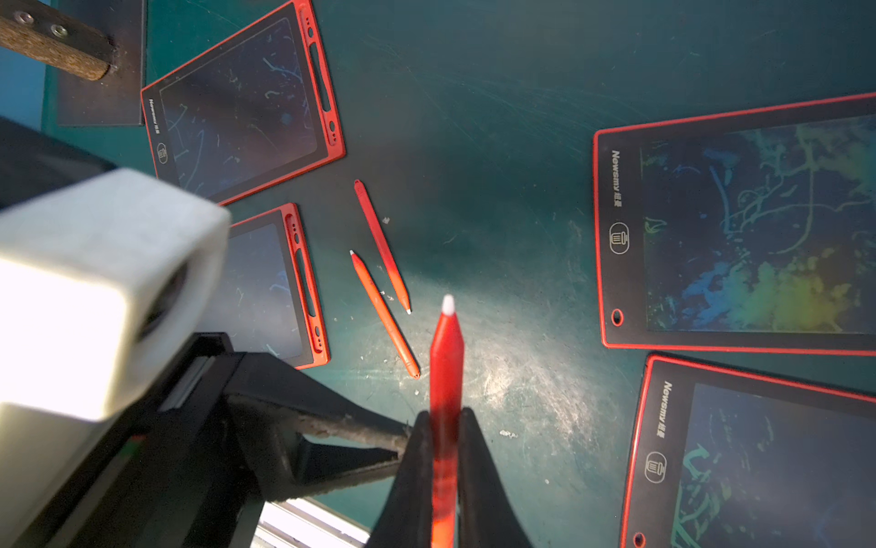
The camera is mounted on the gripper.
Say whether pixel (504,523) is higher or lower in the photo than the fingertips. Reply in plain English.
In the photo, pixel (504,523) appears lower than the fingertips.
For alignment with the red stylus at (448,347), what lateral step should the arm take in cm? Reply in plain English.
The off-center distance of the red stylus at (448,347) from the gripper centerline is 0.2 cm to the right.
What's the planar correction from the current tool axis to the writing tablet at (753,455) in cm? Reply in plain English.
In the wrist camera view, aligning the jaws with the writing tablet at (753,455) takes a move of 20.6 cm to the right and 11.3 cm down.
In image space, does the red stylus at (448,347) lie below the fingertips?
No.
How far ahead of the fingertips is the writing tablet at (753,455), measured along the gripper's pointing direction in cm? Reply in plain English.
The forward offset of the writing tablet at (753,455) from the gripper's fingertips along the gripper's pointing direction is 6.6 cm.
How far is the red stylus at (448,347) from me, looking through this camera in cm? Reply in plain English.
The red stylus at (448,347) is at a depth of 8.5 cm.
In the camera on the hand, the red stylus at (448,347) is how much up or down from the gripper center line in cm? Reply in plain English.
The TCP, moving up or down in the tool frame to center on the red stylus at (448,347), needs to go 2.9 cm up.
